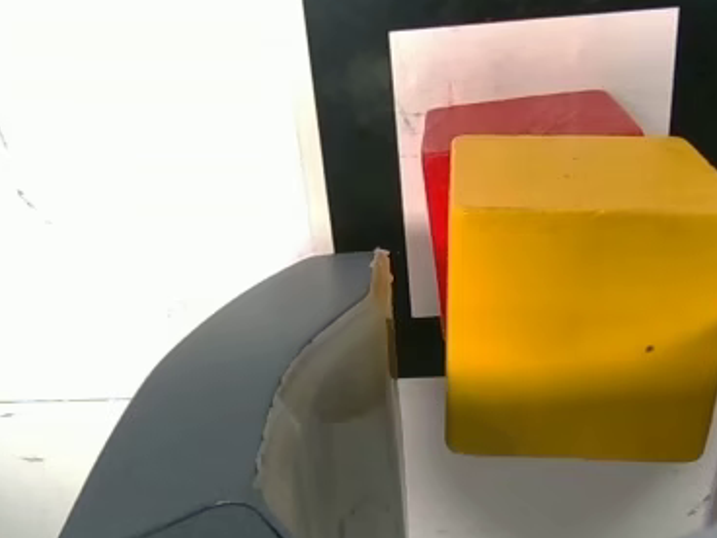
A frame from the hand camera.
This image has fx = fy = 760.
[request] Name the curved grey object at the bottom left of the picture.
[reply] A gripper finger
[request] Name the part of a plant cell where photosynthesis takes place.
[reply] The chloroplast
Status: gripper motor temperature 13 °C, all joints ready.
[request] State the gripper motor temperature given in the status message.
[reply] 13 °C
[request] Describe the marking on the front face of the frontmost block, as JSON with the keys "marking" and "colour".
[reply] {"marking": "small spot", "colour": "dark"}
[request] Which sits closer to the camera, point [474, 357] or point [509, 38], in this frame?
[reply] Point [474, 357] is nearer.
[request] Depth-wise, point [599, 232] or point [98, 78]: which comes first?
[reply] That would be point [599, 232].
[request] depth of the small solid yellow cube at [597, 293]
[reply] Maybe 10.4 cm.
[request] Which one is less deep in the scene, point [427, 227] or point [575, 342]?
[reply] Point [575, 342] is closest.
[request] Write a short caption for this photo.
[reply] Coloured blocks beside a gripper finger
